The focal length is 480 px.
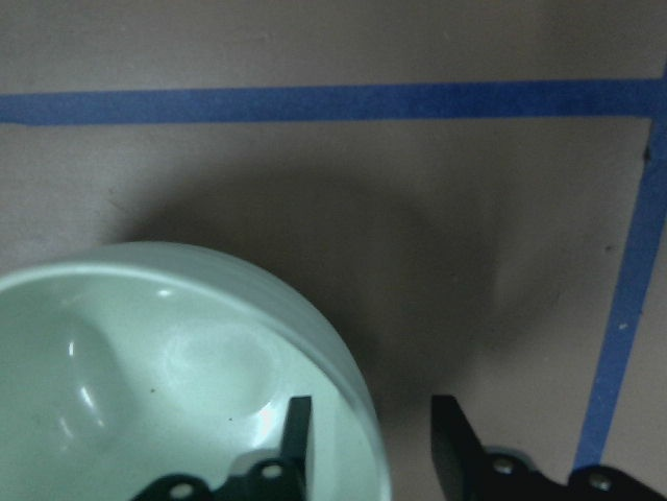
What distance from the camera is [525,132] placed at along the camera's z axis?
140 mm

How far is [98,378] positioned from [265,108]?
0.118m

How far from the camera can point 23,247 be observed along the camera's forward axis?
17.3cm

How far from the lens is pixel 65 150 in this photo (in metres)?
0.156

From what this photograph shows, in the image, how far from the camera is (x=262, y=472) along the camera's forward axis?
11.1 cm

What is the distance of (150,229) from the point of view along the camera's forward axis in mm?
164

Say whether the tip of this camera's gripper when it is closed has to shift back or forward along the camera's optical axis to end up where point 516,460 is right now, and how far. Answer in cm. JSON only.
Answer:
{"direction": "back", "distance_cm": 4.7}

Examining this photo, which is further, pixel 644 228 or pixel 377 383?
pixel 377 383

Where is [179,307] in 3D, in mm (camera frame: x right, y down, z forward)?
(-55, 19, 170)

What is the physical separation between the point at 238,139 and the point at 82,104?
4.9 centimetres

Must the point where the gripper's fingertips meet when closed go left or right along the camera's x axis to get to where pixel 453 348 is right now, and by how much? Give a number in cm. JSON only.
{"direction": "right", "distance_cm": 3.0}

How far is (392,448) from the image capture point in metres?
0.195

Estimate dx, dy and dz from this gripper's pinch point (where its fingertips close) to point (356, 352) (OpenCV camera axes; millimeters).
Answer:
(-4, -21, 16)

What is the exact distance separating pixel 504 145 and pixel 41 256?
0.162 metres

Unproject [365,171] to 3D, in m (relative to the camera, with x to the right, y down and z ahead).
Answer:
(0.009, -0.025, 0.149)

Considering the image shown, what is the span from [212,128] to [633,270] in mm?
140

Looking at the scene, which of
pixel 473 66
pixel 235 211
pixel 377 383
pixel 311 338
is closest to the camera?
pixel 311 338

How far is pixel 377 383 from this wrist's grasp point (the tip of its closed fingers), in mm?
24

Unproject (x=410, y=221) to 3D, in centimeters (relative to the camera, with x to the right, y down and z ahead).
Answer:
(2.4, -1.0, 15.5)

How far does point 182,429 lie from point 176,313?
0.054 metres

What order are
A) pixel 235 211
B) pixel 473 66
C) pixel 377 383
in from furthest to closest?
pixel 377 383 > pixel 235 211 > pixel 473 66

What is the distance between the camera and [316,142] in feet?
0.482

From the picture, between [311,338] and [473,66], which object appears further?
[473,66]

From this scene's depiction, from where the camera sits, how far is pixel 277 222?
6.26 inches

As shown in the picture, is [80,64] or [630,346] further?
[630,346]

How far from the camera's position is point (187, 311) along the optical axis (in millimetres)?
171

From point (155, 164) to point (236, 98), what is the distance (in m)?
0.035
